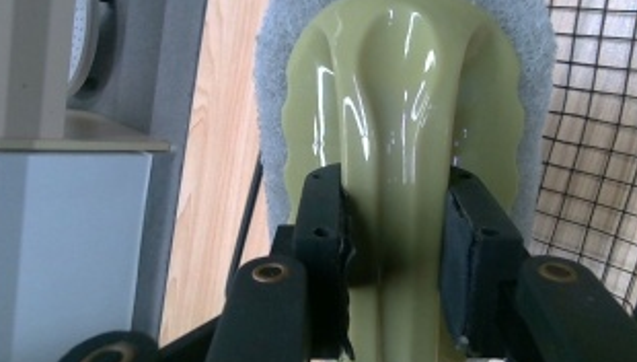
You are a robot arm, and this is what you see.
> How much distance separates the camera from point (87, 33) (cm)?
approximately 157.3 centimeters
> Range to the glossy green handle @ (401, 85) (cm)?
approximately 8.9 centimeters
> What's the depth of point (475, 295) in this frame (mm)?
approximately 78 millimeters
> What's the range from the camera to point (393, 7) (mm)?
approximately 88 millimeters
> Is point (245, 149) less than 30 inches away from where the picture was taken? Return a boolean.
true
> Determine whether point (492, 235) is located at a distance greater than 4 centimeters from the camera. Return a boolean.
true
